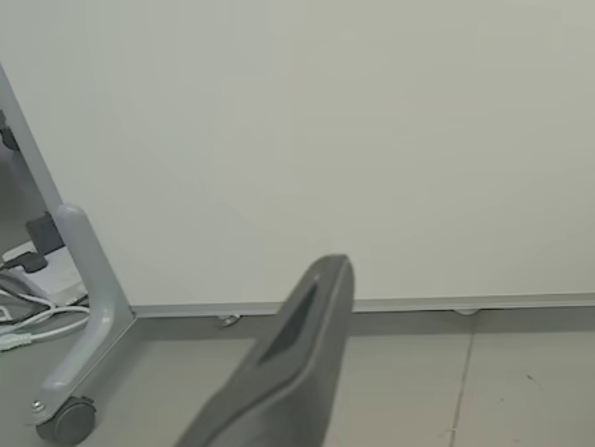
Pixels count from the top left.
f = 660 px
What distance is the surface at (493, 100) from the camera at?
A: 438 mm
B: 670 mm
C: 1023 mm
B
What's the camera depth reading for the surface at (513, 381)?
A: 762 mm
B: 351 mm
A
Is the camera more than 410 mm away from the surface at (373, 49)?
A: Yes
B: No
A
Give me the depth of the surface at (48, 4).
A: 361 mm
B: 762 mm
B
How far is the surface at (207, 80) from where the picture was taken?
A: 1259 mm
B: 756 mm
B
